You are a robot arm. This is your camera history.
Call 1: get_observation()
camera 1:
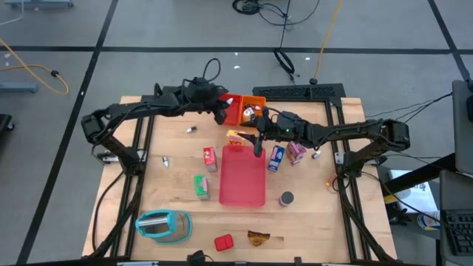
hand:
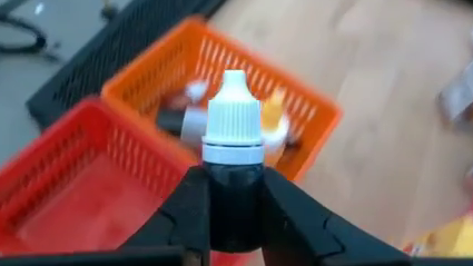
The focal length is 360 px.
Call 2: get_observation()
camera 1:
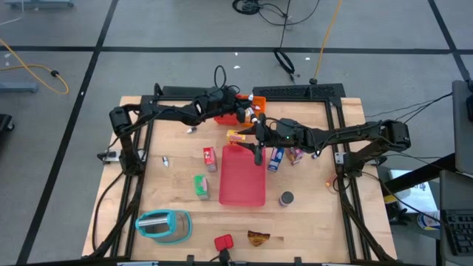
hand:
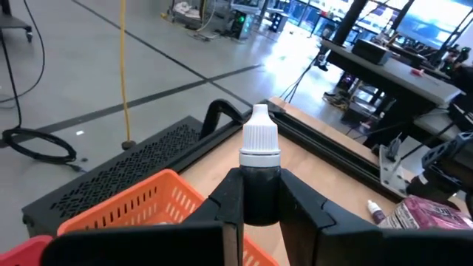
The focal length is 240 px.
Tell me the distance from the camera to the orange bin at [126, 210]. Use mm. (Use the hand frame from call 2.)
227
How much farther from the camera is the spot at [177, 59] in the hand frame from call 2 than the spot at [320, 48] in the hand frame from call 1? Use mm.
2370
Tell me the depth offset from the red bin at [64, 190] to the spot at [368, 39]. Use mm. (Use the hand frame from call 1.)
158
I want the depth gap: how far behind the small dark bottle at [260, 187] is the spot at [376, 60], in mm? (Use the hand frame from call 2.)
749
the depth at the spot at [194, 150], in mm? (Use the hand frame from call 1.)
277
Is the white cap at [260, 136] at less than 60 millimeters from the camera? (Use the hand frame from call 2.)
no
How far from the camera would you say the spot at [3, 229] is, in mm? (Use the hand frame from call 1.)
228
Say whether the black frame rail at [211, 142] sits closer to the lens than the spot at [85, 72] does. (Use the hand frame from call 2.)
yes
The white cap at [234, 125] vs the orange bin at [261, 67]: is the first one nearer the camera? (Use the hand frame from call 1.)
yes
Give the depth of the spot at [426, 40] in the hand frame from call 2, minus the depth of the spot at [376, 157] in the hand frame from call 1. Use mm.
2451
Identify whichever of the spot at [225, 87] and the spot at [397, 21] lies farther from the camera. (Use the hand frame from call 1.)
spot at [397, 21]
